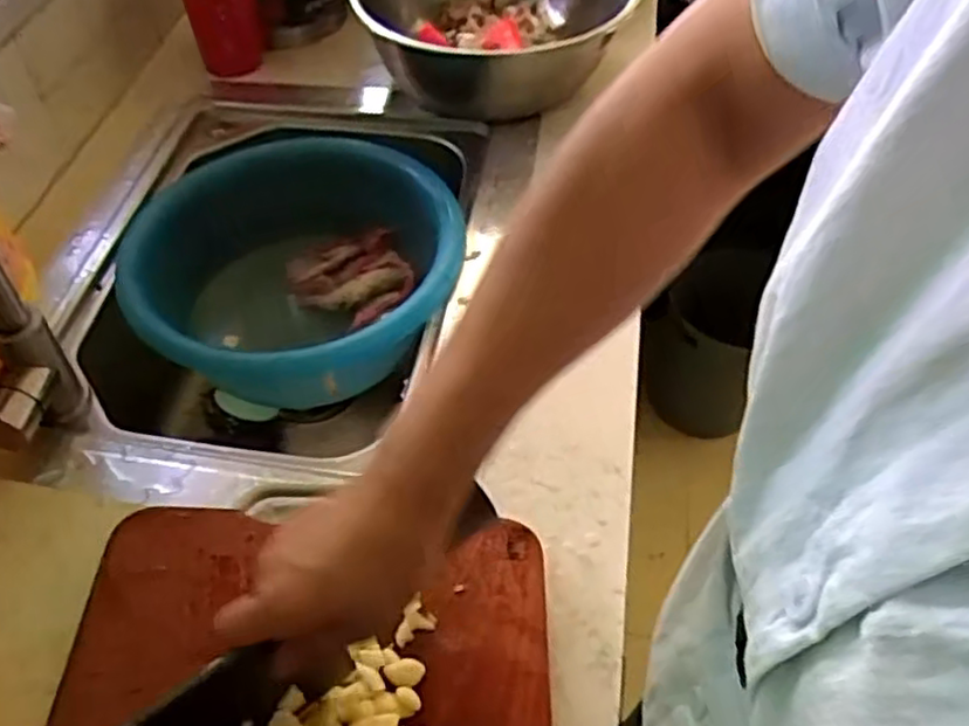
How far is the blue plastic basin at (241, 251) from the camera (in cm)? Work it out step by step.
Opposite edges: (114, 268), (462, 268)
Physical span ≈ 34.1 cm
Apparent span = 462 - 114 = 348 px
Focal length ≈ 790 px
Depth = focal length × physical span / apparent span = 790 × 34.1 / 348 = 77.4 cm
